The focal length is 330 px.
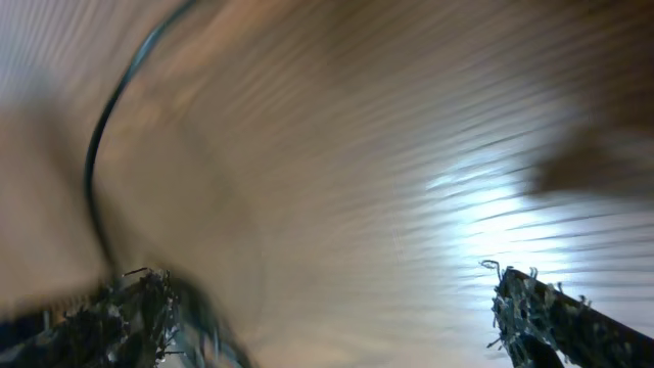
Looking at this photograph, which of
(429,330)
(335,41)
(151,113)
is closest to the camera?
(335,41)

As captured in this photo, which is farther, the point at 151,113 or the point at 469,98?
the point at 151,113

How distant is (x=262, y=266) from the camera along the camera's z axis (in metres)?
0.215

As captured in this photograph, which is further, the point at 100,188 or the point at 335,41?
the point at 100,188

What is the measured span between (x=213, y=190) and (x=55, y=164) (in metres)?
0.256

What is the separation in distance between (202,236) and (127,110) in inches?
3.98

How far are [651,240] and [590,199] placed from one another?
0.064 feet

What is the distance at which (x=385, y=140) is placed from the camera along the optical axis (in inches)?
5.13

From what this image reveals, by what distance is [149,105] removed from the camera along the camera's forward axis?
0.207 m

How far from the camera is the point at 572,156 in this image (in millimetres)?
99

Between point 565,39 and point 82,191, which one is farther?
point 82,191

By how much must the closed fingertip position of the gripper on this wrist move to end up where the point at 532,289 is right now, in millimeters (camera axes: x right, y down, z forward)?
(51, -9, -15)

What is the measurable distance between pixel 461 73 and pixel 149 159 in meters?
0.214

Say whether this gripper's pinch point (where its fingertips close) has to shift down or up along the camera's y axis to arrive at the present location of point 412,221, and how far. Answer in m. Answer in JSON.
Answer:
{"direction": "up", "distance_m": 0.019}

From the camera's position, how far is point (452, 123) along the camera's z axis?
0.114 metres

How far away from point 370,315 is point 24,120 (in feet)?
1.311

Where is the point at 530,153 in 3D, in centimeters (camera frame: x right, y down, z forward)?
(6.6, -0.9, 10.5)

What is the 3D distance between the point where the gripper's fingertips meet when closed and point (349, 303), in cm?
9.5

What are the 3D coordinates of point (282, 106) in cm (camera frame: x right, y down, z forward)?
(-1.9, -3.4, 15.1)

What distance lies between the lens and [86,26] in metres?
0.209

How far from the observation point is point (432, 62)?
0.358 ft

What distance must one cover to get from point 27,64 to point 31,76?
0.033 ft

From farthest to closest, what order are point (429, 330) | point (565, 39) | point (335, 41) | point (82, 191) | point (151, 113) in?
point (82, 191) > point (151, 113) > point (429, 330) > point (335, 41) > point (565, 39)

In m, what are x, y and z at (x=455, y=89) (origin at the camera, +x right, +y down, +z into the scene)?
(0.043, -0.031, 0.109)

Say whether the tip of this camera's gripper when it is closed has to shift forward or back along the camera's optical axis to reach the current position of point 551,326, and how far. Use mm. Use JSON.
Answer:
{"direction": "back", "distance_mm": 25}

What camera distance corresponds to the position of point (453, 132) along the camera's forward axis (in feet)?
0.377

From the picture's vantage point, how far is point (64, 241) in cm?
45.7
